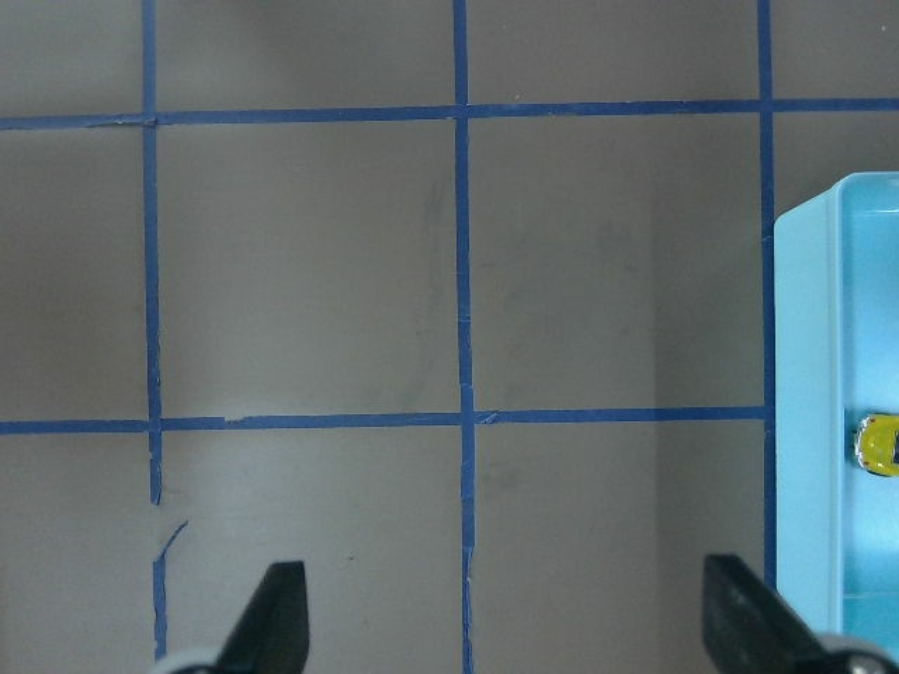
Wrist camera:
Input: Give me the side offset to the car, measured from the fingertips.
A. 304 millimetres to the right
B. 304 millimetres to the left
Output: A
Input: In gripper-forward terms, how far away is the car from the tips?
A. 1864 millimetres
B. 1040 millimetres
C. 580 millimetres
D. 324 millimetres
Output: D
